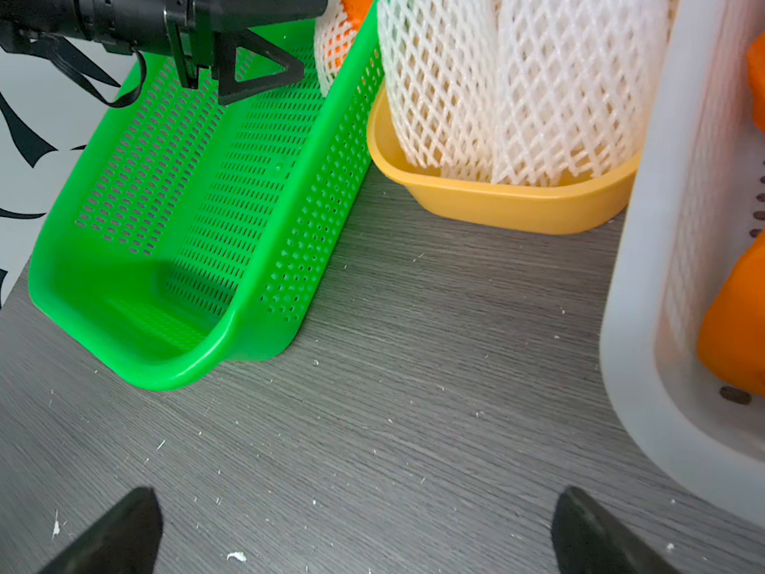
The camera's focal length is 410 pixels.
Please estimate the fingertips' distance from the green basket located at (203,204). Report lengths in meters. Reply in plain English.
Around 0.382 meters, I'd say.

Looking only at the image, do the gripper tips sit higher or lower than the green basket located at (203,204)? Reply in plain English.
The gripper tips are lower in the image.

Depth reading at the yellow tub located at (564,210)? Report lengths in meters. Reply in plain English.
About 0.204 meters from the camera.

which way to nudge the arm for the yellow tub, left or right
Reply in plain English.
From what I can see, right.

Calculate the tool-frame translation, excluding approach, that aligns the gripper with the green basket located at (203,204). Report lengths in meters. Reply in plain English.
Move 0.167 meters left and 0.041 meters down.

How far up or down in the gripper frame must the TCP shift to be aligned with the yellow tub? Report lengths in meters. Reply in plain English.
Nudge it 0.023 meters up.

